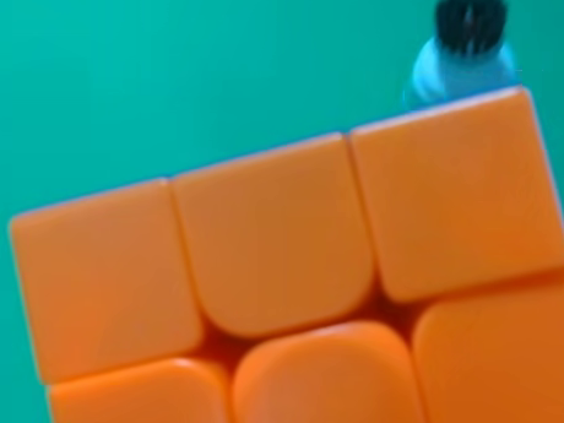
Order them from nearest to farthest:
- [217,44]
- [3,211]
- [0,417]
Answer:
[0,417], [3,211], [217,44]

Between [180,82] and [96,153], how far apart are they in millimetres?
64

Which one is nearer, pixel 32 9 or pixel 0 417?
pixel 0 417

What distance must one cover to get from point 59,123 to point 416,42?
208 mm

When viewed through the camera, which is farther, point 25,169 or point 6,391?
point 25,169

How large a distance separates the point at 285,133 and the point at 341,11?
98 mm

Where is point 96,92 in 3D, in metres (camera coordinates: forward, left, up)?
(0.429, 0.105, 0.068)

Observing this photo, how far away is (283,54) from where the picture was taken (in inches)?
17.08

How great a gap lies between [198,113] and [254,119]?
32 mm

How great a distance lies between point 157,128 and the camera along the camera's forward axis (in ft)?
1.348

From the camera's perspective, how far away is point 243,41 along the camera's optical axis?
443 millimetres

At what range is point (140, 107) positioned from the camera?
1.377 ft

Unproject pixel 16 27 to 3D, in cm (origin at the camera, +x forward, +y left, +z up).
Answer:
(46.5, 16.1, 11.2)

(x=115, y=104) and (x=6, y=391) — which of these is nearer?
(x=6, y=391)

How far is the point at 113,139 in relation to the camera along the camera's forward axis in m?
0.409

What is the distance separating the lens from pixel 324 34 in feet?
1.443

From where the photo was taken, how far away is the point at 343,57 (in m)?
0.429

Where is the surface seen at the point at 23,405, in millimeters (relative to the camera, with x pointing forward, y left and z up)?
(325, 110, -83)

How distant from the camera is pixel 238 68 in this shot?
431 millimetres

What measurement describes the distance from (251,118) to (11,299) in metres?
0.153

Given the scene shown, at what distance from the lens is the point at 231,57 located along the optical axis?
43.7cm

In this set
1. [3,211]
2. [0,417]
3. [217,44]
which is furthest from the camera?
[217,44]

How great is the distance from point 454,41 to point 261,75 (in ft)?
0.632
